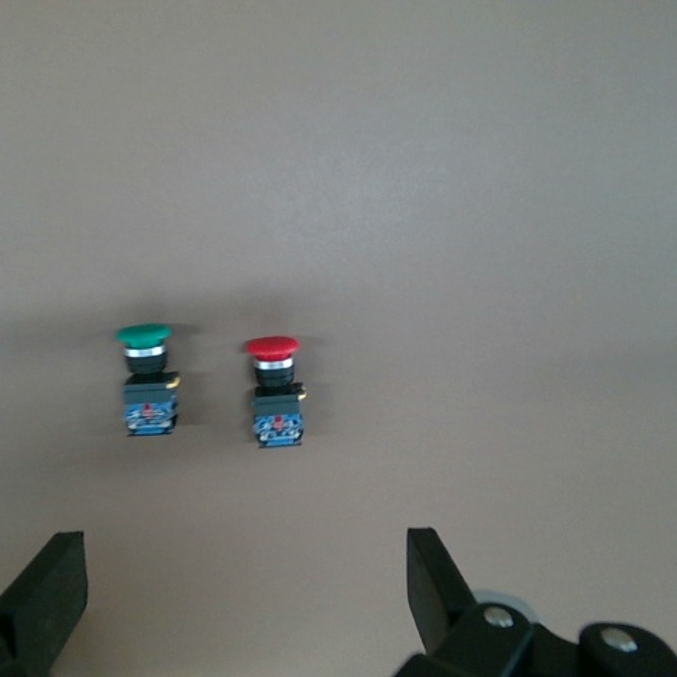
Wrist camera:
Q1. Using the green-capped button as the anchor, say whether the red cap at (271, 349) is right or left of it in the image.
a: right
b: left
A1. a

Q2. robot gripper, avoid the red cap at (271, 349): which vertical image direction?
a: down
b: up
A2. a

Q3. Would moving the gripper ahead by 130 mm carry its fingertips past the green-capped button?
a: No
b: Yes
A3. a

